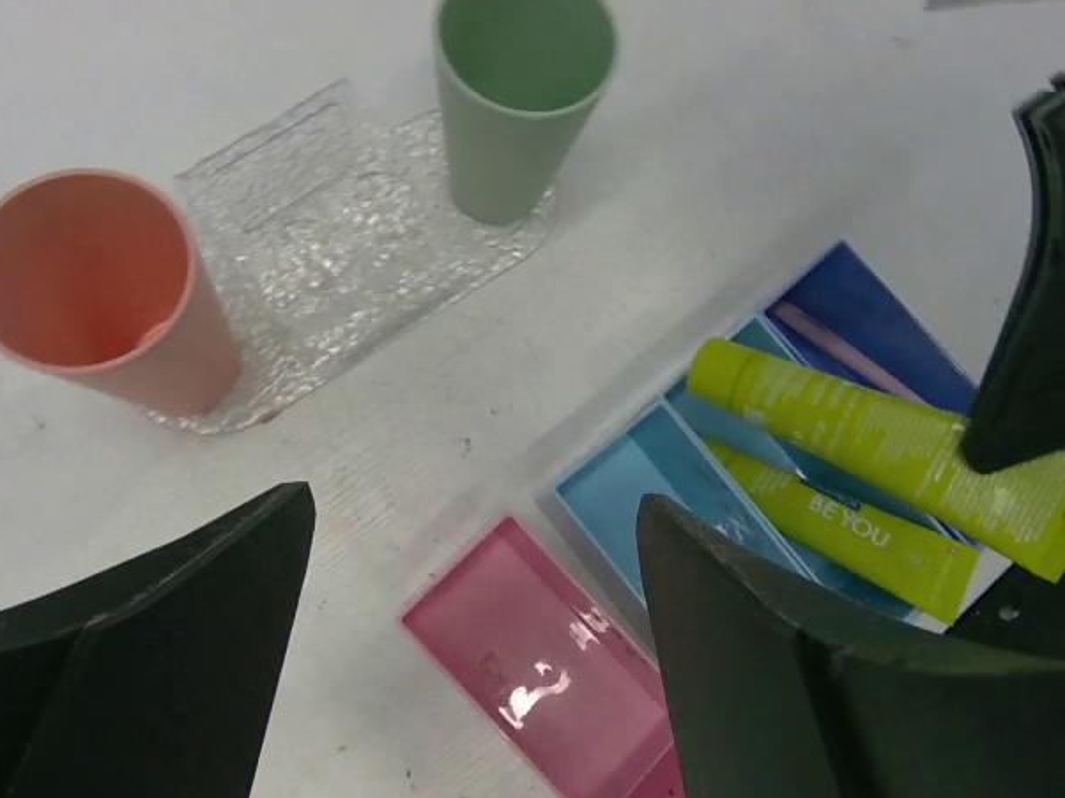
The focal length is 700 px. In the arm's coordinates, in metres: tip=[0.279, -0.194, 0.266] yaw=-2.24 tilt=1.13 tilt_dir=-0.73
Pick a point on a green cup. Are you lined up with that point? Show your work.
Green cup: at (524, 59)
Going straight down, the gripper lands at: (431, 561)
Error right in the picture: about 0.038 m
Error up in the picture: about 0.263 m
Picture right, in the arm's axes = (cos(yaw), sin(yaw)) = (cos(-2.24), sin(-2.24)) = (-0.620, -0.784)
Picture up, in the arm's axes = (-sin(yaw), cos(yaw)) = (0.784, -0.620)
Move = error right * picture right + error up * picture up = 0.038 * (-0.620, -0.784) + 0.263 * (0.784, -0.620) = (0.183, -0.193) m
Target = tip + move = (0.279, -0.194) + (0.183, -0.193) = (0.462, -0.387) m
Distance to move = sqrt(0.183^2 + (-0.193)^2) = 0.266 m
Lined up (within 0.02 m)? 0.266 >= 0.02, so no
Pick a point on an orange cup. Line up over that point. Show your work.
Orange cup: at (84, 276)
Going straight down, the gripper lands at: (431, 561)
Error right in the picture: about -0.172 m
Error up in the picture: about 0.125 m
Picture right, in the arm's axes = (cos(yaw), sin(yaw)) = (cos(-2.24), sin(-2.24)) = (-0.620, -0.784)
Picture up, in the arm's axes = (-sin(yaw), cos(yaw)) = (0.784, -0.620)
Move = error right * picture right + error up * picture up = -0.172 * (-0.620, -0.784) + 0.125 * (0.784, -0.620) = (0.205, 0.057) m
Target = tip + move = (0.279, -0.194) + (0.205, 0.057) = (0.484, -0.137) m
Distance to move = sqrt(0.205^2 + 0.057^2) = 0.213 m
Lined up before moving (within 0.02 m)? 0.213 >= 0.02, so no
